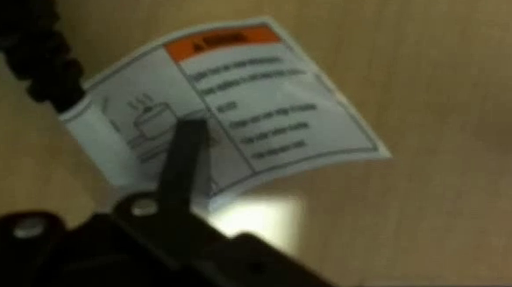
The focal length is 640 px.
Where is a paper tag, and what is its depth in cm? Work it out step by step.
Pixel: (227, 73)
Edge pixels: (214, 24), (254, 186)
Span in pixels = √((254 - 214)² + (186 - 24)²) = 167 px
Physical span ≈ 4.1 cm
Depth = focal length · physical span / span in pixels = 640 · 4.1 / 167 = 15.7 cm
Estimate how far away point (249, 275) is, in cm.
9.0
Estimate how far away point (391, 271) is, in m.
0.180
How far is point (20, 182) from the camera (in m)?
0.157
